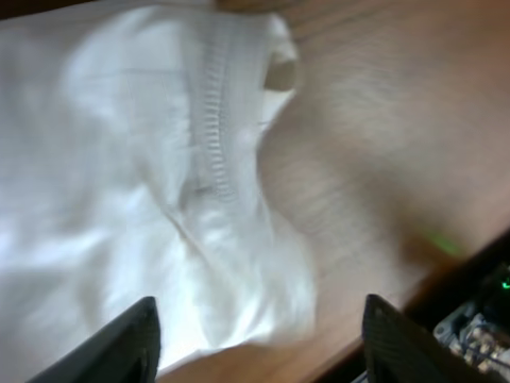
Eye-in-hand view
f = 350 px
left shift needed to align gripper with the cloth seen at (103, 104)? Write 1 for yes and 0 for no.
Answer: 1
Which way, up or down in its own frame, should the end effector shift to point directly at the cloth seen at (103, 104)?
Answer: up
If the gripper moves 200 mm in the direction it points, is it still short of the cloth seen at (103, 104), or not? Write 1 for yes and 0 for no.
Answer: 0
